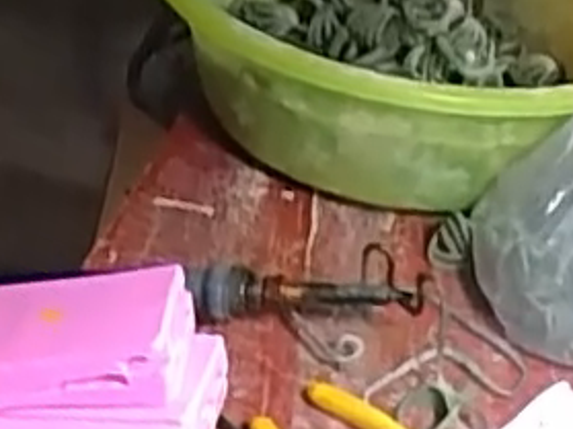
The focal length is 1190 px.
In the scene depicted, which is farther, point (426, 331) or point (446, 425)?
point (426, 331)

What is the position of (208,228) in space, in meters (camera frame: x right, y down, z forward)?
(-0.036, 0.007, 0.563)

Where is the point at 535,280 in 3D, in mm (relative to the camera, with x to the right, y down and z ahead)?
(106, 28, 502)

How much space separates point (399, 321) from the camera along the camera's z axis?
51.9 cm

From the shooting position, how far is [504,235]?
52.2 cm

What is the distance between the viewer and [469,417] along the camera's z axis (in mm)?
470

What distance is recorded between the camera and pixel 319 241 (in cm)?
57.2

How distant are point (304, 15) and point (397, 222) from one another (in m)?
0.13

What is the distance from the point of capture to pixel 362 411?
1.523 feet

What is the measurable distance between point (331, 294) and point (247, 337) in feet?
0.14

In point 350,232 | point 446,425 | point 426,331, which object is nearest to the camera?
point 446,425

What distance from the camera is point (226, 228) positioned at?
572mm

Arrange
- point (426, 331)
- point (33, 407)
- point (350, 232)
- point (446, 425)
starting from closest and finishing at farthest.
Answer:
1. point (33, 407)
2. point (446, 425)
3. point (426, 331)
4. point (350, 232)

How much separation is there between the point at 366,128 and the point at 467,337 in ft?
0.34

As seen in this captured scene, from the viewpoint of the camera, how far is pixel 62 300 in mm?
406

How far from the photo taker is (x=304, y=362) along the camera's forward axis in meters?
0.50

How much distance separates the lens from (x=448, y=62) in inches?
23.37

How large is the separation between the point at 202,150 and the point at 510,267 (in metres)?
0.18

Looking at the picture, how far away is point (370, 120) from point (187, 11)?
0.10m

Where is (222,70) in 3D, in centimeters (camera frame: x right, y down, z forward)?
(-2.9, -6.7, 55.9)

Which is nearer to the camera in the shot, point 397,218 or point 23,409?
point 23,409

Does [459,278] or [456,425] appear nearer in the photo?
[456,425]
